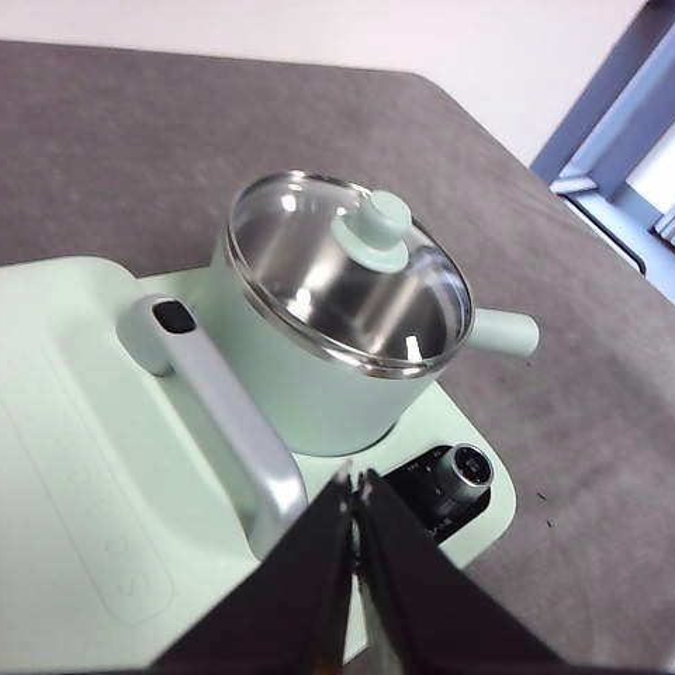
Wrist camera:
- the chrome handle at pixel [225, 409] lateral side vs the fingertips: Left.
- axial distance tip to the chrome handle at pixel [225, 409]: 15.1 centimetres.
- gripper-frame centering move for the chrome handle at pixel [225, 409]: Left: 5.9 centimetres, down: 5.9 centimetres.
